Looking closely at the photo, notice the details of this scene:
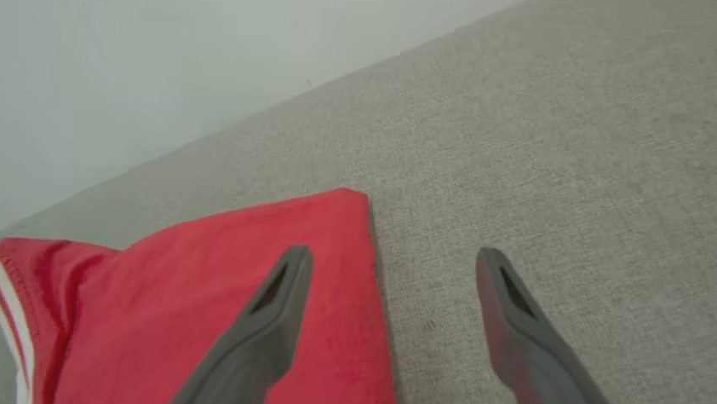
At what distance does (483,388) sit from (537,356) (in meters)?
0.113

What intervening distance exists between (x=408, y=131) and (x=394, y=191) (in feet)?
0.192

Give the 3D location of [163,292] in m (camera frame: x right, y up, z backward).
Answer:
(-0.102, -0.048, -0.230)

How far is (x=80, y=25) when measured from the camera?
2.069ft

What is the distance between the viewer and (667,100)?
0.739 ft

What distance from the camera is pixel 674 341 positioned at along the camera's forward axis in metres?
0.150

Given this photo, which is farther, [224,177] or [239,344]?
[224,177]

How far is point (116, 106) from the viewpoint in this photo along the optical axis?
0.730m

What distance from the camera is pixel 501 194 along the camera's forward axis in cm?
22.5

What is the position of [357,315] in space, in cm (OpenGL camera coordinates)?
(0.0, -5.1, -19.1)

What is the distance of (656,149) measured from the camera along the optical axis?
0.205 meters

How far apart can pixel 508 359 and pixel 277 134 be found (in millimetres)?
337

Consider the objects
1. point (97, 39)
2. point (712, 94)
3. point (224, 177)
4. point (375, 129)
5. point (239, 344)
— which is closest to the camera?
point (239, 344)

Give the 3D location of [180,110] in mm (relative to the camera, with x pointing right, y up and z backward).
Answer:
(-299, 154, -736)

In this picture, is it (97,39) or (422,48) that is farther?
(97,39)

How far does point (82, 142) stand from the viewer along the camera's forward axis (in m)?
0.784

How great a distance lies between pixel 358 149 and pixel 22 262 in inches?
8.34

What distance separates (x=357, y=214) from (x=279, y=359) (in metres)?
0.155

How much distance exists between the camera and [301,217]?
24.2 cm

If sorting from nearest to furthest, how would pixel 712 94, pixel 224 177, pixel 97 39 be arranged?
pixel 712 94
pixel 224 177
pixel 97 39

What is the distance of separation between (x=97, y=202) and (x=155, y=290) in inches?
11.74

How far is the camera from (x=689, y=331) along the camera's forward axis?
14.9 cm

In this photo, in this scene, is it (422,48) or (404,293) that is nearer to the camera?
(404,293)
